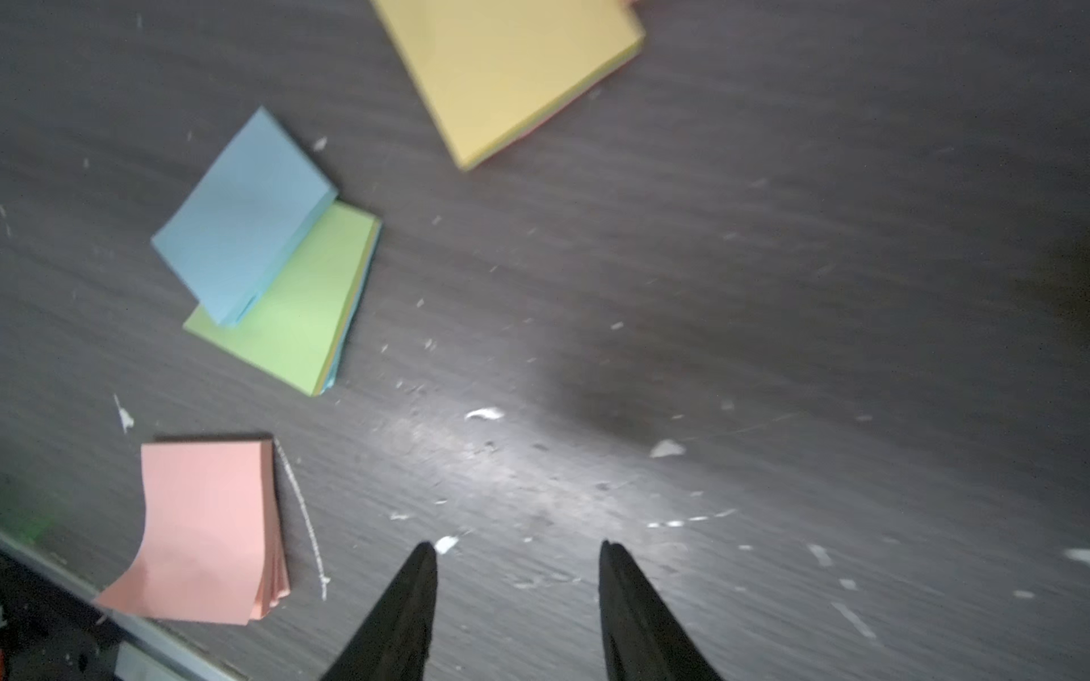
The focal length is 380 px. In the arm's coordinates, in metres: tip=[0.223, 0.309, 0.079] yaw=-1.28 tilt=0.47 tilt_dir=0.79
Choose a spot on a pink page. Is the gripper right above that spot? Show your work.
Pink page: at (198, 573)
Spot straight below the gripper: (564, 467)
Offset right in the image ≈ -0.175 m
Offset up in the image ≈ -0.059 m
Image right, in the arm's axes = (cos(yaw), sin(yaw)) = (cos(-1.28), sin(-1.28)) = (0.287, -0.958)
Image up, in the arm's axes = (-sin(yaw), cos(yaw)) = (0.958, 0.287)
Move = offset right · image right + offset up · image up = -0.175 · (0.287, -0.958) + (-0.059) · (0.958, 0.287) = (-0.107, 0.151) m
Target = tip + move = (0.223, 0.309) + (-0.107, 0.151) = (0.116, 0.460) m
Length of the move = √((-0.107)² + 0.151²) = 0.185 m
Lined up (within 0.02 m)? 0.185 ≥ 0.02, so no
